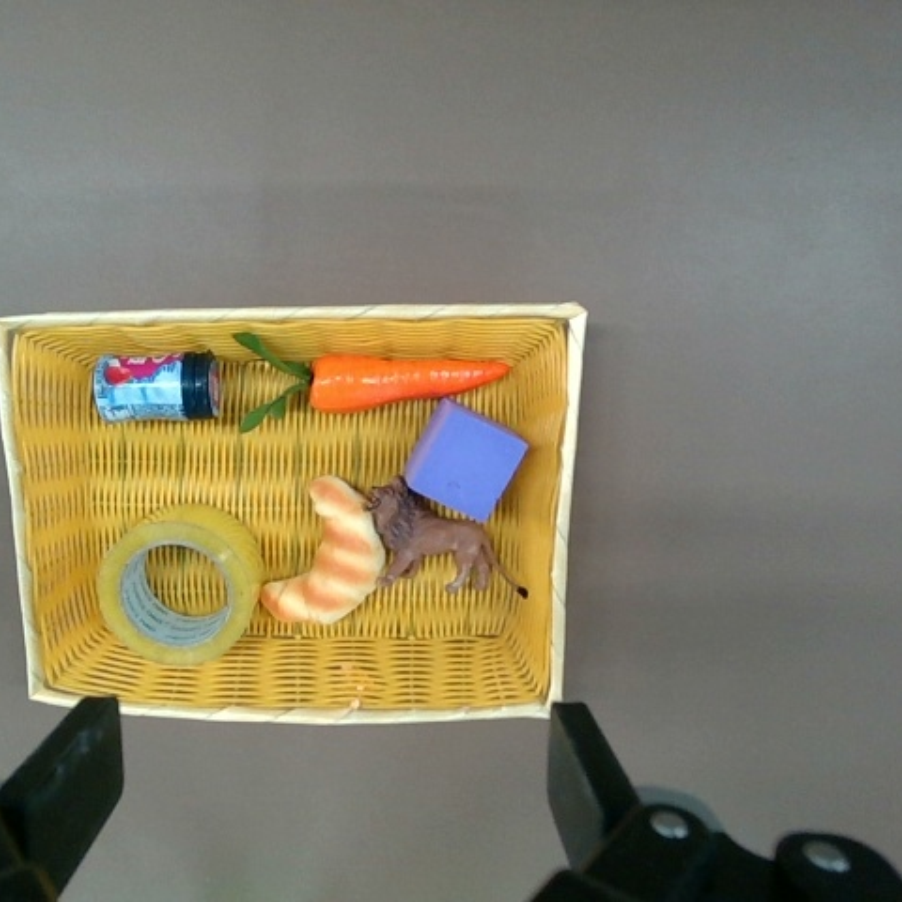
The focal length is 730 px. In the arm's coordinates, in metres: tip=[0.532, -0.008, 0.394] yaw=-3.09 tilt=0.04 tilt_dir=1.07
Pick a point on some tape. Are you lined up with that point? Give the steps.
Tape: pixel (170, 637)
Spot straight below the gripper: (381, 455)
Offset right in the picture ≈ -0.163 m
Offset up in the picture ≈ -0.138 m
Picture right, in the arm's axes = (cos(yaw), sin(yaw)) = (cos(-3.09), sin(-3.09)) = (-0.999, -0.052)
Picture up, in the arm's axes = (-sin(yaw), cos(yaw)) = (0.052, -0.999)
Move = offset right · picture right + offset up · picture up = -0.163 · (-0.999, -0.052) + (-0.138) · (0.052, -0.999) = (0.156, 0.146) m
Goal = tip + move = (0.532, -0.008) + (0.156, 0.146) = (0.688, 0.138) m
Length of the move = √(0.156² + 0.146²) = 0.214 m
Lined up (within 0.02 m)? 0.214 ≥ 0.02, so no
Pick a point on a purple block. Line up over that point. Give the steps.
Purple block: pixel (463, 465)
Spot straight below the gripper: (381, 455)
Offset right in the picture ≈ 0.056 m
Offset up in the picture ≈ 0.002 m
Picture right, in the arm's axes = (cos(yaw), sin(yaw)) = (cos(-3.09), sin(-3.09)) = (-0.999, -0.052)
Picture up, in the arm's axes = (-sin(yaw), cos(yaw)) = (0.052, -0.999)
Move = offset right · picture right + offset up · picture up = 0.056 · (-0.999, -0.052) + 0.002 · (0.052, -0.999) = (-0.056, -0.005) m
Goal = tip + move = (0.532, -0.008) + (-0.056, -0.005) = (0.476, -0.013) m
Length of the move = √((-0.056)² + (-0.005)²) = 0.056 m
Already lined up (within 0.02 m)? 0.056 ≥ 0.02, so no
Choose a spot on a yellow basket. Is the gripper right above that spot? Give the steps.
Yellow basket: pixel (425, 653)
Spot straight below the gripper: (381, 455)
Offset right in the picture ≈ 0.032 m
Offset up in the picture ≈ -0.152 m
Picture right, in the arm's axes = (cos(yaw), sin(yaw)) = (cos(-3.09), sin(-3.09)) = (-0.999, -0.052)
Picture up, in the arm's axes = (-sin(yaw), cos(yaw)) = (0.052, -0.999)
Move = offset right · picture right + offset up · picture up = 0.032 · (-0.999, -0.052) + (-0.152) · (0.052, -0.999) = (-0.040, 0.150) m
Goal = tip + move = (0.532, -0.008) + (-0.040, 0.150) = (0.492, 0.142) m
Length of the move = √((-0.040)² + 0.150²) = 0.155 m
Lined up (within 0.02 m)? 0.155 ≥ 0.02, so no
